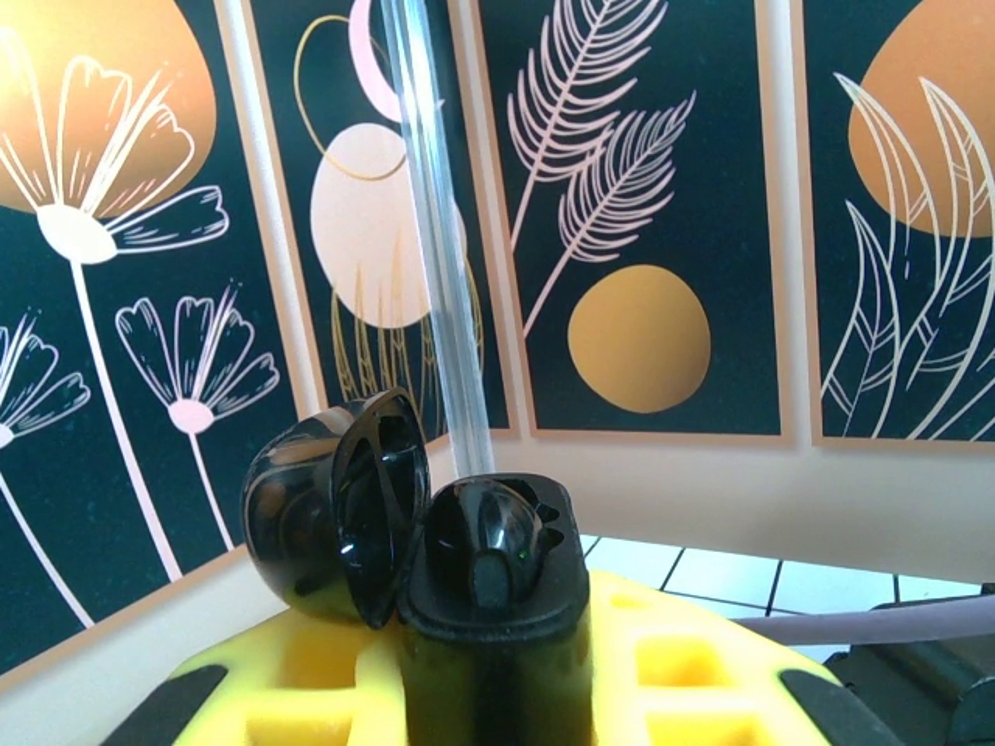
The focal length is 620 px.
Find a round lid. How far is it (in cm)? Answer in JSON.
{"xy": [336, 490], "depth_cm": 6.6}
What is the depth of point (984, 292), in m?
0.561
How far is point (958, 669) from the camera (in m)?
0.158
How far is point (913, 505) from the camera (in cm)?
62.8
